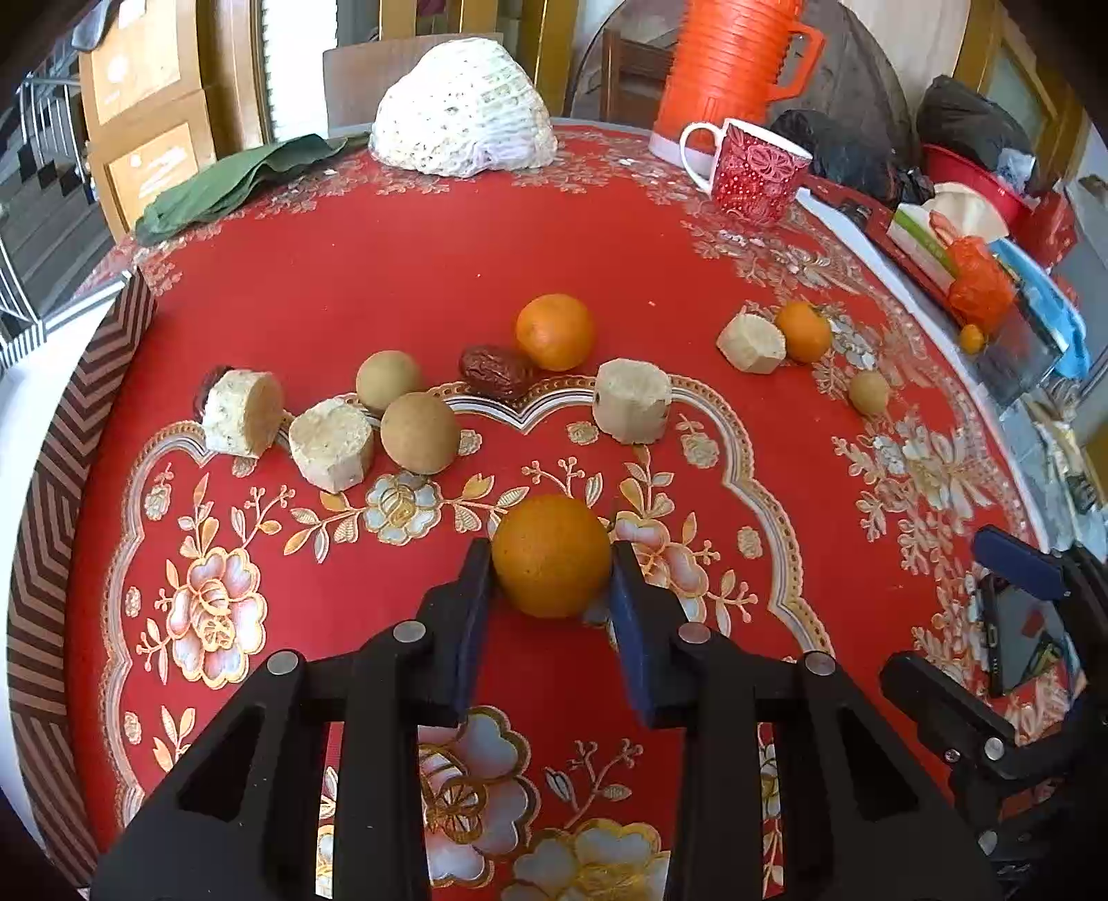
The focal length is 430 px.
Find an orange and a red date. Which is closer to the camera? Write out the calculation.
Orange: pixel (552, 552), depth ≈ 10.2 cm
Red date: pixel (502, 373), depth ≈ 15.4 cm
Depths: 10.2 < 15.4
Closer: orange
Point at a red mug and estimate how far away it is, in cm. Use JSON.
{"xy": [755, 173], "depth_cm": 26.7}
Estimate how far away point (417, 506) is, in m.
0.137
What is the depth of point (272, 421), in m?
0.136
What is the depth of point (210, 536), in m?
0.117
